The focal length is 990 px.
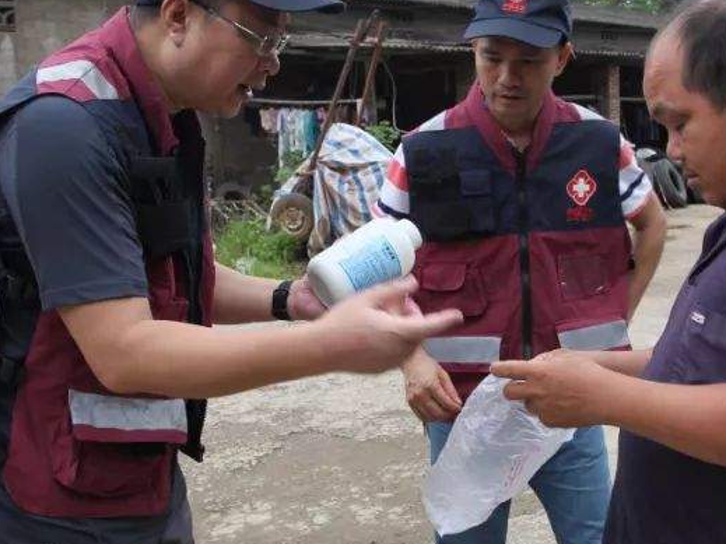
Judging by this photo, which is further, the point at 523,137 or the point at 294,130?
the point at 294,130

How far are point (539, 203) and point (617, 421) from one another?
1.00 metres

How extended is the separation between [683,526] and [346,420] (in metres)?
3.74

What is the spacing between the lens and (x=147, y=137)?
1.65m

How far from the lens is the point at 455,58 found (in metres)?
15.4

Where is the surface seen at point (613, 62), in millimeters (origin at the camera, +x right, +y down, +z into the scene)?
(4474, -3746, 17376)

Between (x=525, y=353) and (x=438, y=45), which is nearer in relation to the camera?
(x=525, y=353)

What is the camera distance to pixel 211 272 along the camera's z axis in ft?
6.52

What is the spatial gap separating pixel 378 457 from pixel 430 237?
2.43m

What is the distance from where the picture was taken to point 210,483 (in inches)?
175

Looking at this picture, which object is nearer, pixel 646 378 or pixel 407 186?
pixel 646 378

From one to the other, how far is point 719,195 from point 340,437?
11.9 feet

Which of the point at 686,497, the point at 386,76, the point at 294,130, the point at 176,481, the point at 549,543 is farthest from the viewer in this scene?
the point at 386,76

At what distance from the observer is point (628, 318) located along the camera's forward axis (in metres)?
2.53

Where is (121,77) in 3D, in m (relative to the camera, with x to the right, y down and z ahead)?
(-0.39, -0.32, 1.63)

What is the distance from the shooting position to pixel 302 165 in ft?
35.0

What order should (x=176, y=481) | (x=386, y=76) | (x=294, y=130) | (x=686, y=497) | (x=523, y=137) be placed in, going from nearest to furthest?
(x=686, y=497) → (x=176, y=481) → (x=523, y=137) → (x=294, y=130) → (x=386, y=76)

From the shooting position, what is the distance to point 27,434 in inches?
63.7

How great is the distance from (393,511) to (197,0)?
2777 mm

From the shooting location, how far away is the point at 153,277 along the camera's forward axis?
65.1 inches

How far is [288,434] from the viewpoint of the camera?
5.04m

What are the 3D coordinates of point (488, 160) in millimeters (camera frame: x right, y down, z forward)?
(306, -271, 2377)

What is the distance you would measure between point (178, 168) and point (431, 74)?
1603 cm
